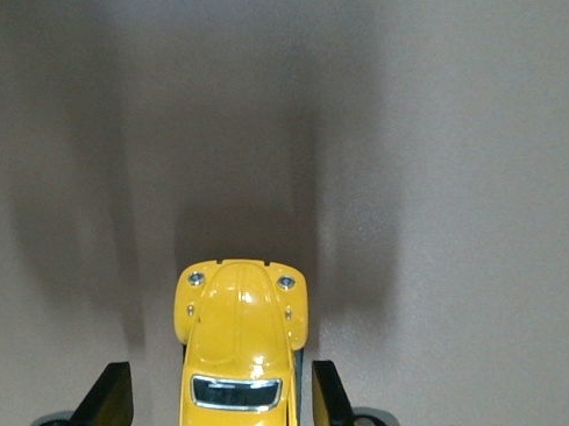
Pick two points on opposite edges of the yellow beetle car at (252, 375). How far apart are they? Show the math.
Actual span: about 3.4 cm
Opposite edges: (183, 375), (299, 375)
Span in pixels = 299 - 183 = 116 px
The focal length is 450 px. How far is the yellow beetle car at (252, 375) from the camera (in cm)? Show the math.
Depth = focal length * actual span / span in pixels = 450 * 3.4 / 116 = 13.2 cm
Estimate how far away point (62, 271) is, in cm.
17.3
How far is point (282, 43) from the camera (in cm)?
15.3
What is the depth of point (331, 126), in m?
0.157
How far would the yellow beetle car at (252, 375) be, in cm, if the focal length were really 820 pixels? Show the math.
Depth = focal length * actual span / span in pixels = 820 * 3.4 / 116 = 24.0 cm
